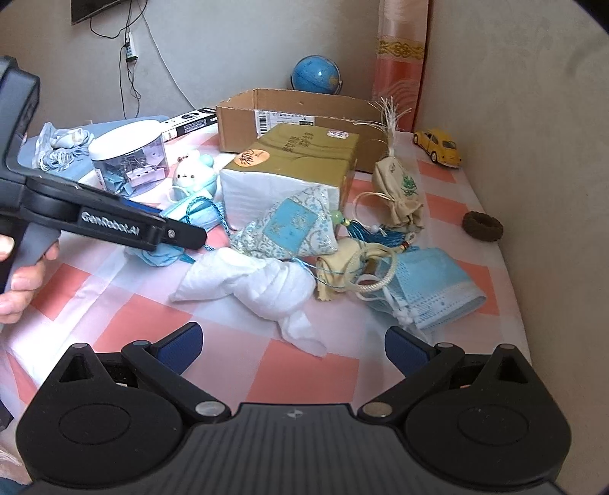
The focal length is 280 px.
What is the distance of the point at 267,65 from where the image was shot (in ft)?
3.64

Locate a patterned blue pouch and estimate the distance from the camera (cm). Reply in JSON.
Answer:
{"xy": [293, 229], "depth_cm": 18.7}

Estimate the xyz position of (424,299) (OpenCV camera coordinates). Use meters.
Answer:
(0.075, 0.022, 0.152)

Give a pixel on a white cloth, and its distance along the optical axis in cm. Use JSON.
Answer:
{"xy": [263, 286], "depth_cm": 16.5}

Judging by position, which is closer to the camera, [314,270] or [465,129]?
[314,270]

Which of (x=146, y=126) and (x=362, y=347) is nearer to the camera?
(x=362, y=347)

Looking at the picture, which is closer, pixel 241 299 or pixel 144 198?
pixel 241 299

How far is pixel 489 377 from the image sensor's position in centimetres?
6.1

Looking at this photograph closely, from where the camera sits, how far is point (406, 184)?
10.38 inches

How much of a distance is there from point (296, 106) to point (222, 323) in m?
0.38

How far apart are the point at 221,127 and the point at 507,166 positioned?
1.186 feet

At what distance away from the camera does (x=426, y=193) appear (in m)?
0.31

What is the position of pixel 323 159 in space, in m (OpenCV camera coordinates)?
(0.023, -0.082, 0.219)

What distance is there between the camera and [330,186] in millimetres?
193

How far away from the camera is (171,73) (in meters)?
1.19

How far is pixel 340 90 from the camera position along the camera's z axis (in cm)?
112.6

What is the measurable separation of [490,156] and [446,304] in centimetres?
26.8

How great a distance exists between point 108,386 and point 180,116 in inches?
22.27

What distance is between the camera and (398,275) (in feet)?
0.52

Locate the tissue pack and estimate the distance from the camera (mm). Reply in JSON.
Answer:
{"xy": [289, 179], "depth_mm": 198}
